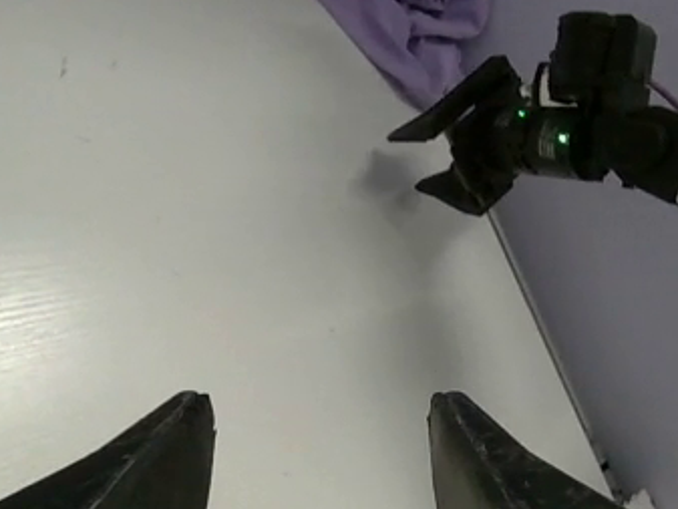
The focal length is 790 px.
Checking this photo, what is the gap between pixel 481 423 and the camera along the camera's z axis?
12.1 centimetres

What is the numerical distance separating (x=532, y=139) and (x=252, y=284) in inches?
9.71

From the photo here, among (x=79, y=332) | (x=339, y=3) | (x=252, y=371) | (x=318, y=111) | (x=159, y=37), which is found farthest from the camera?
(x=339, y=3)

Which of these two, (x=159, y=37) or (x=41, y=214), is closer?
(x=41, y=214)

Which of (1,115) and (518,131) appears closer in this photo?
(1,115)

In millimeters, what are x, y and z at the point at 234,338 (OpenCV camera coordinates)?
(-73, 59, 549)

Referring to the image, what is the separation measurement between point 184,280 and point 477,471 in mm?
460

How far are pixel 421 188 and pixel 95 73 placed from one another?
0.324 metres

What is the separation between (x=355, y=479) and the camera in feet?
1.876

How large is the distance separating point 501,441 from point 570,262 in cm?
79.9

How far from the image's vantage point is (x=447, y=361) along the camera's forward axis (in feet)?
2.333

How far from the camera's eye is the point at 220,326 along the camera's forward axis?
54.4 centimetres

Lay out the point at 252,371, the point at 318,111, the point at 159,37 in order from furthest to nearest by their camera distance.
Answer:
the point at 318,111, the point at 159,37, the point at 252,371

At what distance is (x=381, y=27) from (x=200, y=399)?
29.06 inches

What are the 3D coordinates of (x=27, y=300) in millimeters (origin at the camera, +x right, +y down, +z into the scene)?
(-180, 27, 455)

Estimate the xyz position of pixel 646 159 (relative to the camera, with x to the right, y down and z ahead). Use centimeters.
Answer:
(21.7, -6.6, 55.8)

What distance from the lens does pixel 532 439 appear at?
75.3 cm

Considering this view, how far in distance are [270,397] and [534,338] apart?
15.13 inches

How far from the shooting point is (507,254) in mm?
883

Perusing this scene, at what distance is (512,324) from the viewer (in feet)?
2.679

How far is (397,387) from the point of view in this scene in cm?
64.7

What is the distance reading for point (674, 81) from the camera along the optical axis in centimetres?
78.5

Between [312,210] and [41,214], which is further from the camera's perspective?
[312,210]
